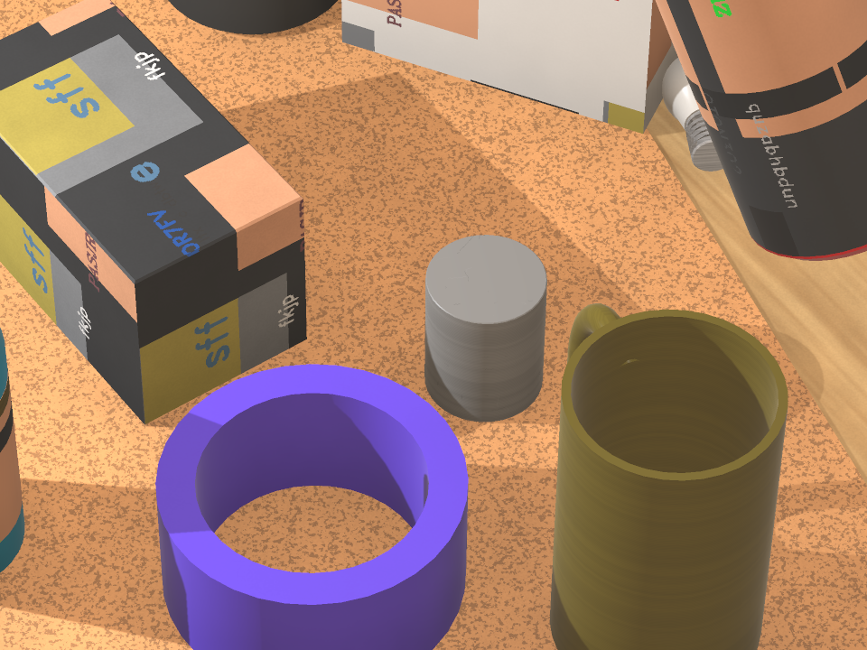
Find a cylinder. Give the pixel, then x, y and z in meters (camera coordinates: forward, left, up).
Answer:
[485, 328], at (1.293, -0.017, -0.001)

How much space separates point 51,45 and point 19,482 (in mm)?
167

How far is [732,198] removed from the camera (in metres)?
1.404

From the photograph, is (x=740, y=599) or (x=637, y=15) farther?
(x=637, y=15)

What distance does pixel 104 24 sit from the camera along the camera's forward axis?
1355 millimetres

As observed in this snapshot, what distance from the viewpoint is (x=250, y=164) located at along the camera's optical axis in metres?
1.310

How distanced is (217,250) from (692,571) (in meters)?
0.205

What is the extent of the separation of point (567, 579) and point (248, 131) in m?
0.270

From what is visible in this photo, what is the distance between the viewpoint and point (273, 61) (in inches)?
57.02

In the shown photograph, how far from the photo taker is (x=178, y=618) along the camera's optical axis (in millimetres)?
1262

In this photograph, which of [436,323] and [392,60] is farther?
[392,60]

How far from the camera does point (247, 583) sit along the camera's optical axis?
122.0 centimetres

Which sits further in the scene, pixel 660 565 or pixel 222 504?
pixel 222 504

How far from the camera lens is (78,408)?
1.332 meters

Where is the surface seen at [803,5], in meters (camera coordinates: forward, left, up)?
(1.141, -0.110, 0.095)

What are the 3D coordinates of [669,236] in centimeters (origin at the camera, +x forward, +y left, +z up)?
(139.0, -8.5, 3.2)

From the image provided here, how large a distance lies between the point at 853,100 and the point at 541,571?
0.215 metres

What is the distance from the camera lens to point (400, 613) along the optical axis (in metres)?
1.233
